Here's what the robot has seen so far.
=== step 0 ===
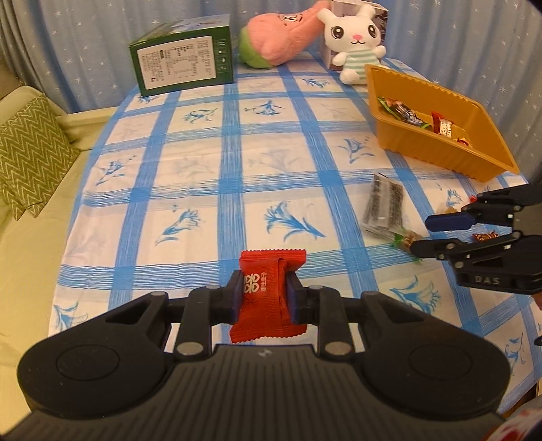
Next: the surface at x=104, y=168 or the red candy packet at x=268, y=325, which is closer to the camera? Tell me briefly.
It's the red candy packet at x=268, y=325.
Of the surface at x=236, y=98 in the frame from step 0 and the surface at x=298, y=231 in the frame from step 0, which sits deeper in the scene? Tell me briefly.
The farther one is the surface at x=236, y=98 in the frame from step 0.
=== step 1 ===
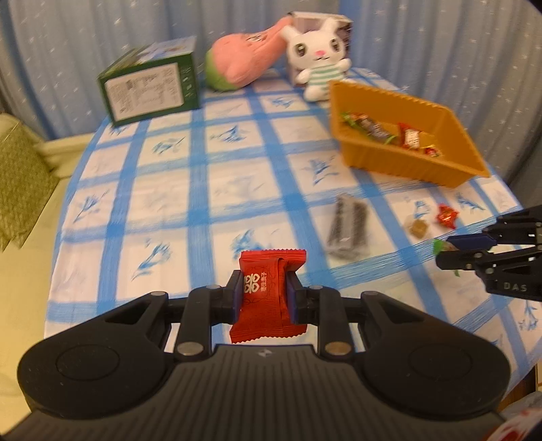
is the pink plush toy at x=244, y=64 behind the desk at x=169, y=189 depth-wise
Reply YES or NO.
YES
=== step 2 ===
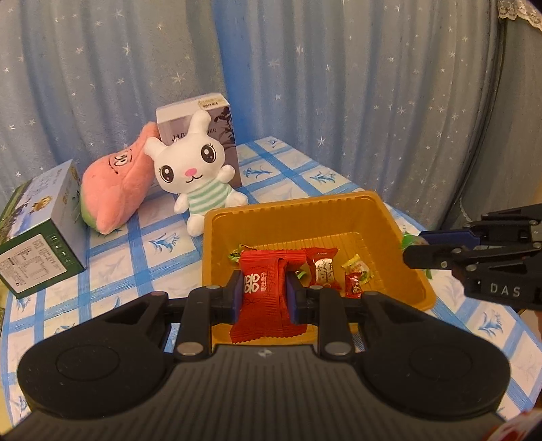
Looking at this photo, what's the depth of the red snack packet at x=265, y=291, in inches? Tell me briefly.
Looks like 5.4 inches.
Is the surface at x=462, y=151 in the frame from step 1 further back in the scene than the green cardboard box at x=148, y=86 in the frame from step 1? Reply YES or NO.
NO
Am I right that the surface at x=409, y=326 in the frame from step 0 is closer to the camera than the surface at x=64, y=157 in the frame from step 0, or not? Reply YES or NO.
YES
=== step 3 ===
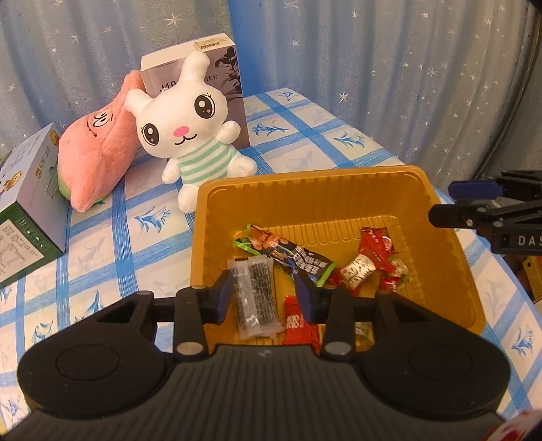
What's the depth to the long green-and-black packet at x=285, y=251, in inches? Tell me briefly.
10.4 inches, roughly.
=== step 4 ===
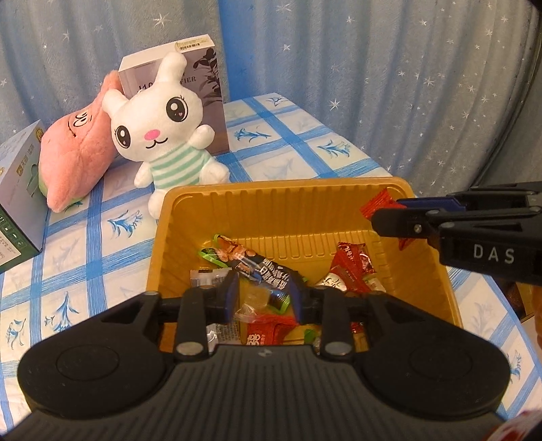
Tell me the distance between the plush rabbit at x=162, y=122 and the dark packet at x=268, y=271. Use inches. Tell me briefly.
My estimate is 7.7 inches.
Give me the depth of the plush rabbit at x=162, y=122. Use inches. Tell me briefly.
I'd estimate 9.9 inches.
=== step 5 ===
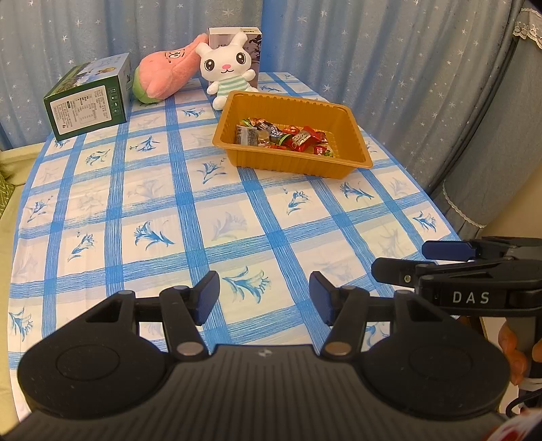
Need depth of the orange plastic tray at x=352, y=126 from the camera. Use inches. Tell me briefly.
I'd estimate 18.7 inches.
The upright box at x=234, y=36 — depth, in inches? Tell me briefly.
Maybe 20.1 inches.
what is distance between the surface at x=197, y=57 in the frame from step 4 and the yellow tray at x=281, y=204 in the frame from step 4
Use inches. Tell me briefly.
It's about 8.7 inches.
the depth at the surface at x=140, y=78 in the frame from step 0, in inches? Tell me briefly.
Roughly 16.5 inches from the viewpoint.
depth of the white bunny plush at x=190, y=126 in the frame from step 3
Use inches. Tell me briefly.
Estimated at 10.7 inches.
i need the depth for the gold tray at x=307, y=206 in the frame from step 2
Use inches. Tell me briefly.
Maybe 14.8 inches.
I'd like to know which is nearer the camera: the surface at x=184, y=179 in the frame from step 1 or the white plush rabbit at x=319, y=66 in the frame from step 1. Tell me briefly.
That's the surface at x=184, y=179 in the frame from step 1.
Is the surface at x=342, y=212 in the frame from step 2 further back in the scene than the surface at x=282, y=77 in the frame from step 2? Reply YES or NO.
NO
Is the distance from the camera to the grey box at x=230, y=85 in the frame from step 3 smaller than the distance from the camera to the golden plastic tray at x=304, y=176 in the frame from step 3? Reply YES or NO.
NO
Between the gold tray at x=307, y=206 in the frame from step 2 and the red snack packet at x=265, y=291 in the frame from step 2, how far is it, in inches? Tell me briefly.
~10.0 inches
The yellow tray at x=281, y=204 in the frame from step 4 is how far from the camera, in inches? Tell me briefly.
That's 10.5 inches.
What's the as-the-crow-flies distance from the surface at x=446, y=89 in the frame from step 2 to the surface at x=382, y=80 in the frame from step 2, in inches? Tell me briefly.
I'd say 14.8 inches.
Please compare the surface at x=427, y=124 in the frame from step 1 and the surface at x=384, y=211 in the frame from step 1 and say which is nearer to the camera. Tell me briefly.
The closer one is the surface at x=384, y=211 in the frame from step 1.
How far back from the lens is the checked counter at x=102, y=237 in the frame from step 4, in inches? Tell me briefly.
11.9 inches from the camera.
